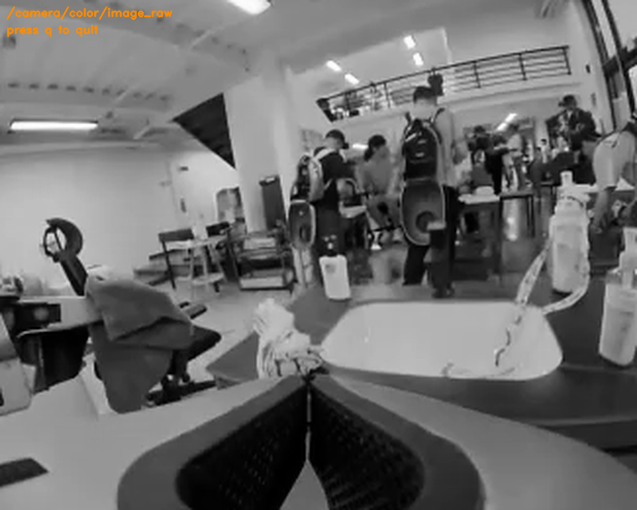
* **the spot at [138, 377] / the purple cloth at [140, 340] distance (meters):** 0.05
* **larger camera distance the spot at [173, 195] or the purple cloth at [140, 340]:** spot at [173, 195]
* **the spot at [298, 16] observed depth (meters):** 2.49
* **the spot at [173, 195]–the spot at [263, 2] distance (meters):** 4.09
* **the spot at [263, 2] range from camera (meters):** 1.76
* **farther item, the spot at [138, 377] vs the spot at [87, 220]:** spot at [87, 220]
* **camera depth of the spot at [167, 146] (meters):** 4.93
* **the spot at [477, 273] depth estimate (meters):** 2.70
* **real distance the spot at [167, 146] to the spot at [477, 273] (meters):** 5.36
